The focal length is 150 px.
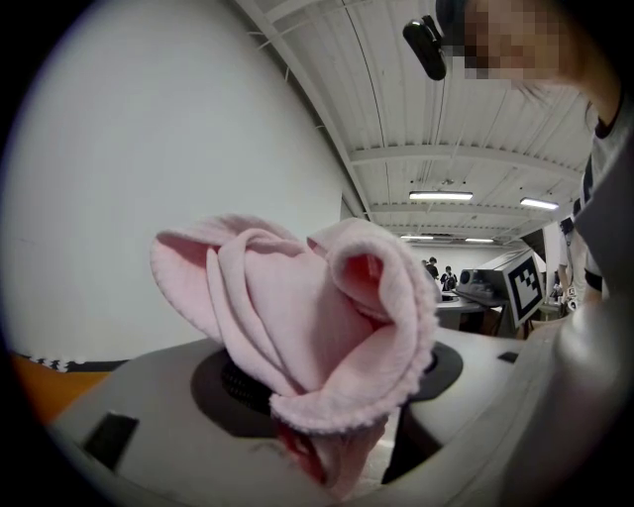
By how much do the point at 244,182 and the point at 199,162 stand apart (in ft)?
0.966

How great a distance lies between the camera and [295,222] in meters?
1.337

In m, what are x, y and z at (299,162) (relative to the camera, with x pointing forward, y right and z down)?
(1.333, -0.221, -0.870)

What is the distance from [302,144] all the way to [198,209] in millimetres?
1244

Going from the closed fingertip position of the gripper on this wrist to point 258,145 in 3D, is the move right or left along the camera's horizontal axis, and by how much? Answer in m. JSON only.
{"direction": "left", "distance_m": 0.455}

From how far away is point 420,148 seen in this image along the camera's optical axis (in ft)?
5.498

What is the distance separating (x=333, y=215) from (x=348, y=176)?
45.30 inches

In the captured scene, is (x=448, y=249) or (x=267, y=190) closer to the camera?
(x=267, y=190)

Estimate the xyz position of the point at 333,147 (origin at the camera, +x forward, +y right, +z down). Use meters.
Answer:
(2.049, 0.174, -1.629)

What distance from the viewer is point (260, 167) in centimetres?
91.6

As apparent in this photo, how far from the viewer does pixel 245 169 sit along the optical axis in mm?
810

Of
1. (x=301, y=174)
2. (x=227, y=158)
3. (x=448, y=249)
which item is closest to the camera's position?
(x=227, y=158)

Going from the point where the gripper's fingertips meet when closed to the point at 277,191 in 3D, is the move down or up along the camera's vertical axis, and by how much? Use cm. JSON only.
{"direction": "up", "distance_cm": 52.2}

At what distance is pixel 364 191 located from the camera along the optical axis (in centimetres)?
328.1

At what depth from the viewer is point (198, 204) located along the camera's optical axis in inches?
23.01

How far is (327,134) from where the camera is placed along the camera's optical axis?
1847 millimetres

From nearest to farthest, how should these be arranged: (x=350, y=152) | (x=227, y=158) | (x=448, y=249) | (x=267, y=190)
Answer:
(x=227, y=158)
(x=267, y=190)
(x=350, y=152)
(x=448, y=249)

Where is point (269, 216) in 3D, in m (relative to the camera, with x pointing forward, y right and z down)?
(1.046, -0.383, -0.257)

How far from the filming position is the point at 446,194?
213.5cm

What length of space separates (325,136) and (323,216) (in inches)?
46.33

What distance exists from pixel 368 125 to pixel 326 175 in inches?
35.80

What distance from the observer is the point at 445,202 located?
3026 mm

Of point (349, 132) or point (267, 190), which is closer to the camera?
point (267, 190)

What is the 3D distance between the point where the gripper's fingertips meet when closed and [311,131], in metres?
2.010

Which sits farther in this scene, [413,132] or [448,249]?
[448,249]

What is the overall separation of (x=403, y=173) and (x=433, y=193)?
2.184 feet

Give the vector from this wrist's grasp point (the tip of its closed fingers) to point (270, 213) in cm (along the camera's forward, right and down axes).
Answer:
(94.1, -38.6, -33.4)
